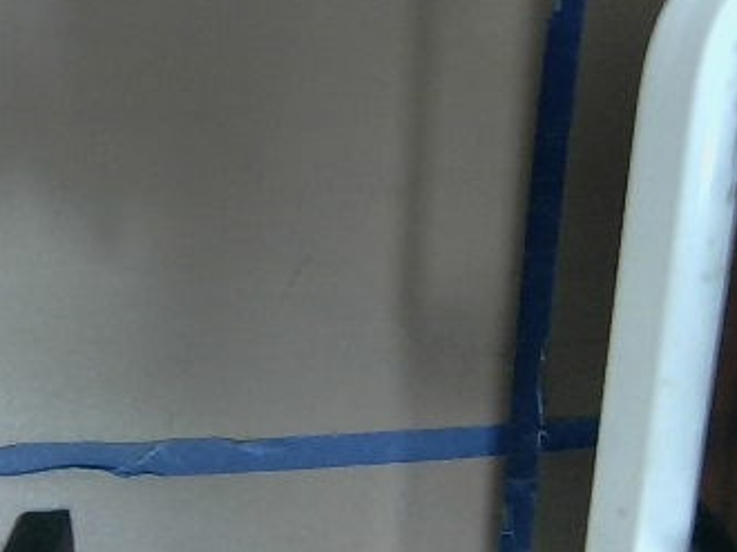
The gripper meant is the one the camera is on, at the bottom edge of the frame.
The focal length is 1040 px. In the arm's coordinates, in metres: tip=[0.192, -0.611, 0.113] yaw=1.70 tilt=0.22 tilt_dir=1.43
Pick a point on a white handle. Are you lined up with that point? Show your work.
White handle: pixel (724, 12)
Spot straight below the gripper: (223, 307)
Gap right in the picture ≈ 0.061 m
Gap up in the picture ≈ 0.079 m
Picture right, in the arm's axes = (cos(yaw), sin(yaw)) = (cos(1.70), sin(1.70)) = (-0.129, 0.992)
Picture up, in the arm's axes = (-sin(yaw), cos(yaw)) = (-0.992, -0.129)
Move = gap right × picture right + gap up × picture up = 0.061 × (-0.129, 0.992) + 0.079 × (-0.992, -0.129) = (-0.086, 0.050) m
New position = tip + move = (0.192, -0.611) + (-0.086, 0.050) = (0.106, -0.561) m
Distance to move = √((-0.086)² + 0.050²) = 0.099 m
Lined up (within 0.02 m)? 0.099 ≥ 0.02, so no
